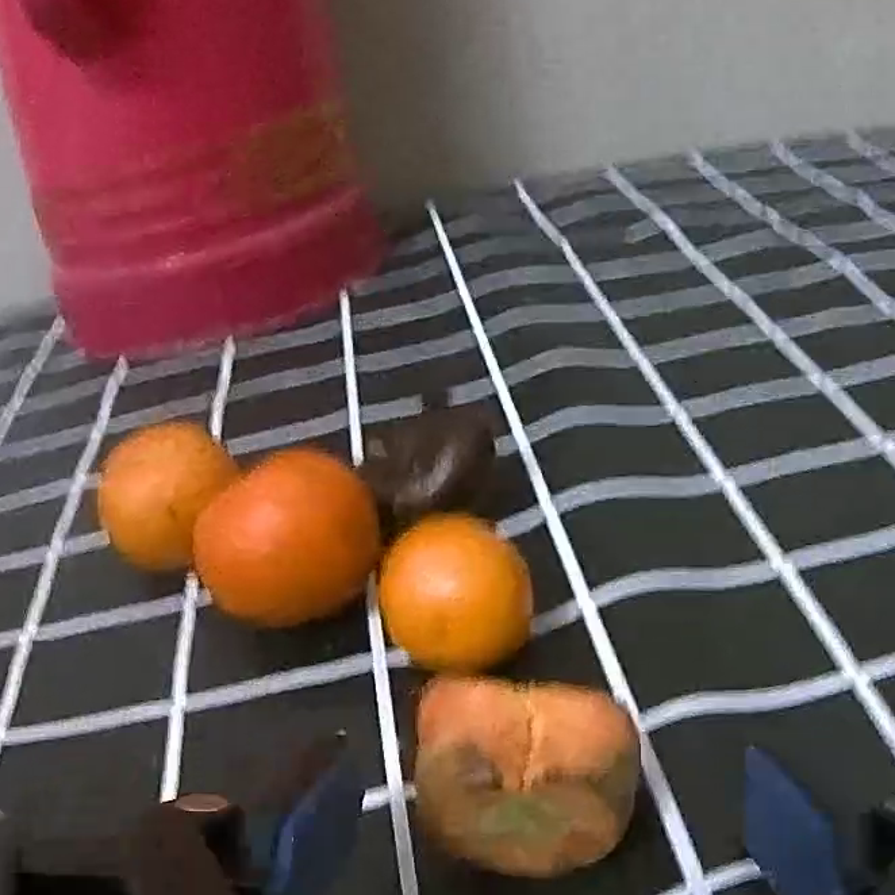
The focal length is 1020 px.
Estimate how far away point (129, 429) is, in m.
0.324
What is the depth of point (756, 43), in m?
0.499
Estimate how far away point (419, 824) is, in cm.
17.3
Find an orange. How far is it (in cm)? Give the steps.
Location: (457, 603)
Edge pixels: (379, 593), (531, 593)
Size in the image = 531 − 379 = 152 px
Real size ≈ 3.0 cm
Distance = focal length × real size / size in the image = 1020 × 3.0 / 152 = 20.1 cm
